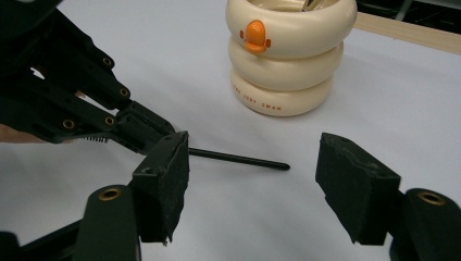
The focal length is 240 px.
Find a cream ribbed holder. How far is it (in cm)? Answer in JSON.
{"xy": [287, 46], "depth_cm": 16.6}
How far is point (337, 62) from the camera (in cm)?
19.7
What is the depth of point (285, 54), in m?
0.17
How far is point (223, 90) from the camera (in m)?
0.26
